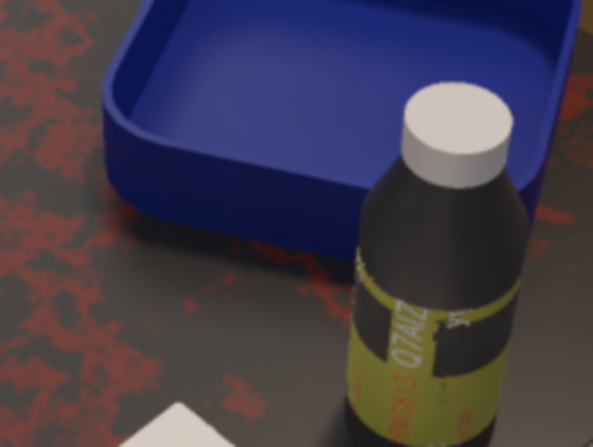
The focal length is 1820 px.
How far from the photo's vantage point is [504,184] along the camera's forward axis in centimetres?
52.5

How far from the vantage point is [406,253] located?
1.722 ft

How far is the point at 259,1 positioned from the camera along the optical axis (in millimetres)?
757

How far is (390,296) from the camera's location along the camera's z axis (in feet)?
1.764

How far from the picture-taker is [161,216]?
666 millimetres
